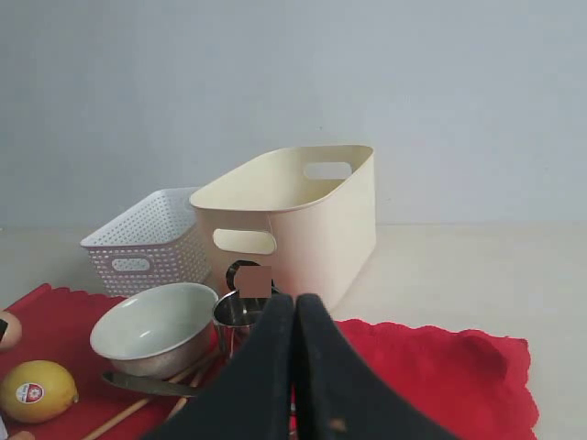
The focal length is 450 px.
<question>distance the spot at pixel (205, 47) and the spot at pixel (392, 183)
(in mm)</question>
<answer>325</answer>
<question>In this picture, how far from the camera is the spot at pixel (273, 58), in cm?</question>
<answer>61.4</answer>
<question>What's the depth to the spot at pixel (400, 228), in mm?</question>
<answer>641</answer>
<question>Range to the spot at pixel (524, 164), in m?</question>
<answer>0.587</answer>
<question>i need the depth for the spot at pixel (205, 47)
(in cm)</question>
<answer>63.4</answer>
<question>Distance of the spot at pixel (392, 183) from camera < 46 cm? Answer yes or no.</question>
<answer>no</answer>
